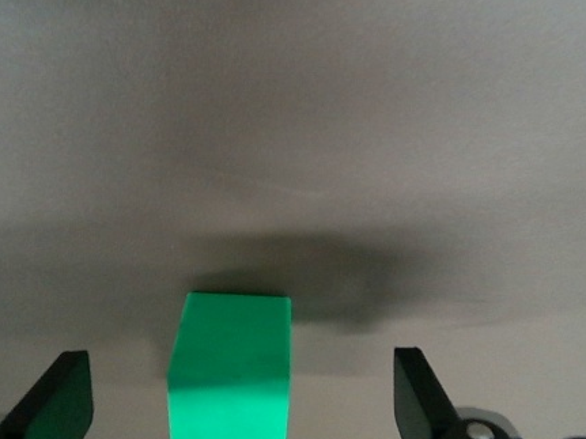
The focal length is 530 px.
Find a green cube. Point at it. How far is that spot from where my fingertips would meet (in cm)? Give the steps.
Where the fingertips would meet: at (243, 359), depth ≈ 16.4 cm
Green cube: at (230, 355), depth ≈ 15.5 cm
Ahead = object depth - fingertip depth = 15.5 - 16.4 = -0.9 cm
Right of the fingertips ≈ -0.3 cm
Down from the fingertips ≈ -0.4 cm
Total distance = √(ahead² + right² + down²) = √((-0.9)² + (-0.3)² + (-0.4)²) = 1.0 cm
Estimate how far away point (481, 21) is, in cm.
13.6
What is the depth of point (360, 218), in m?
0.163
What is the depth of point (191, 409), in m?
0.152
